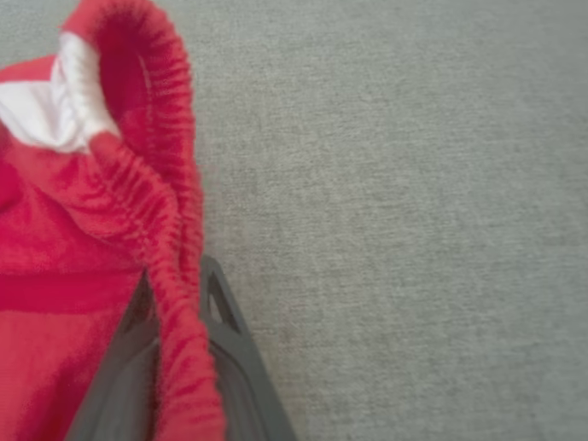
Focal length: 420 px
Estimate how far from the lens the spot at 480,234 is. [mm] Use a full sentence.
The spot at 480,234 appears at a camera distance of 144 millimetres.
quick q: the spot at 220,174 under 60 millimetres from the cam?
No
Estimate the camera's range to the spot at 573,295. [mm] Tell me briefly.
The scene depth at the spot at 573,295 is 137 millimetres.
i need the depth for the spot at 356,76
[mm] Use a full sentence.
The range from the camera to the spot at 356,76 is 177 millimetres.
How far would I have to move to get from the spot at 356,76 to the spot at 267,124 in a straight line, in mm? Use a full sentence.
The spot at 356,76 and the spot at 267,124 sit about 45 millimetres from each other.
